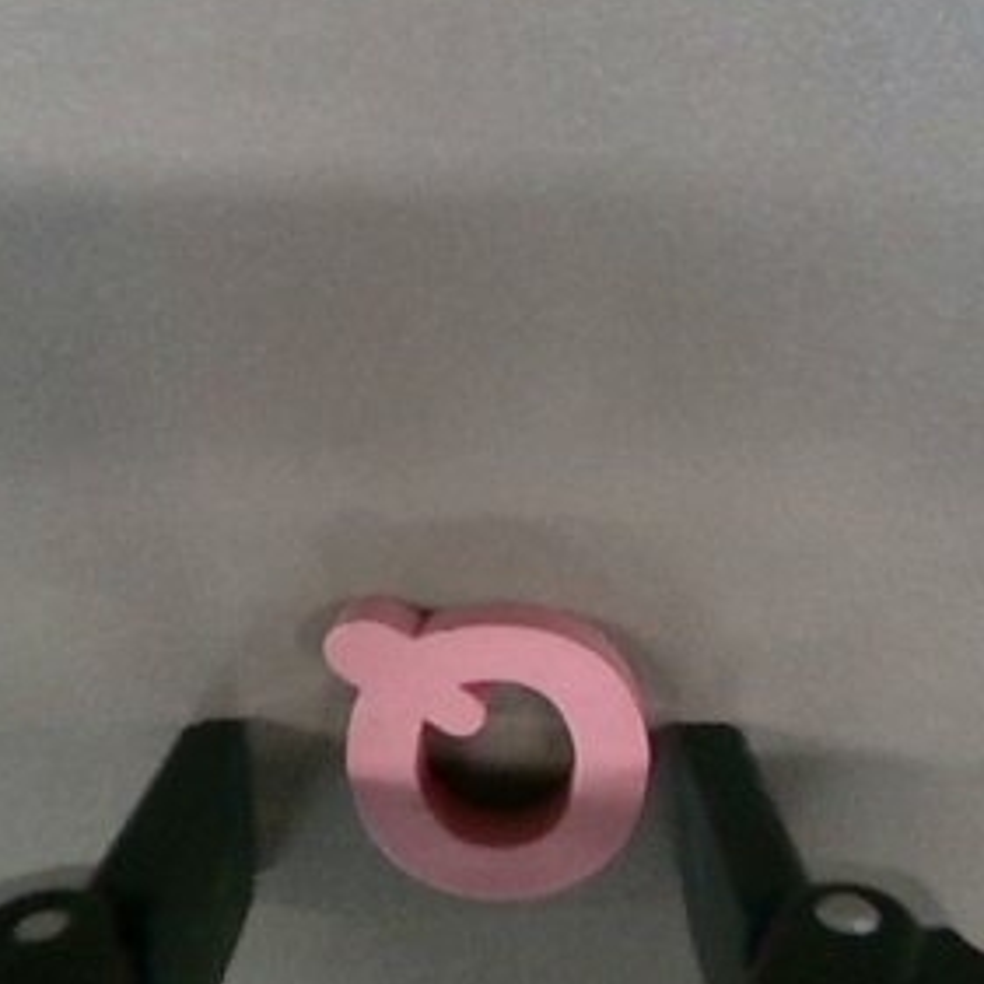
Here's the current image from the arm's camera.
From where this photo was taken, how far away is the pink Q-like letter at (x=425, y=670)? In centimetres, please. 14.5
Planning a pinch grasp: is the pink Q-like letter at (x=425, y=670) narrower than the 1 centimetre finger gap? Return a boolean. false
